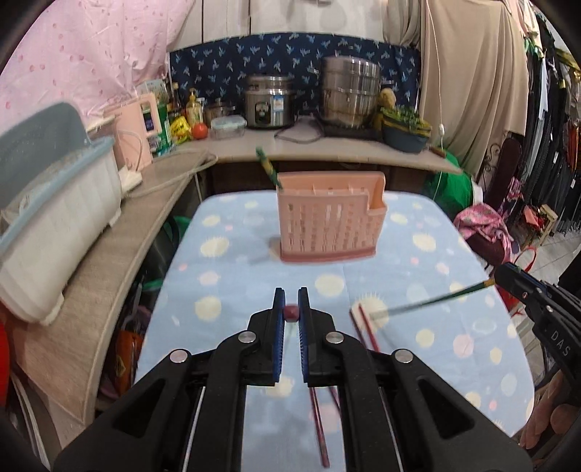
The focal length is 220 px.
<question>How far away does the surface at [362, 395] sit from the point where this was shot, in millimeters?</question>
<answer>45 mm.</answer>
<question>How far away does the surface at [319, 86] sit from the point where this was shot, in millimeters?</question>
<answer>836 mm.</answer>
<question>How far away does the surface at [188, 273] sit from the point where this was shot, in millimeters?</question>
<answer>382 mm.</answer>
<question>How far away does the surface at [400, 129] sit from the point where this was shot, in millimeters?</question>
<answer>760 mm.</answer>
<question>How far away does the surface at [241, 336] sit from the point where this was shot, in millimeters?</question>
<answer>76 mm.</answer>
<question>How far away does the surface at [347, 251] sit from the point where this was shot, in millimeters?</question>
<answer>400 mm.</answer>
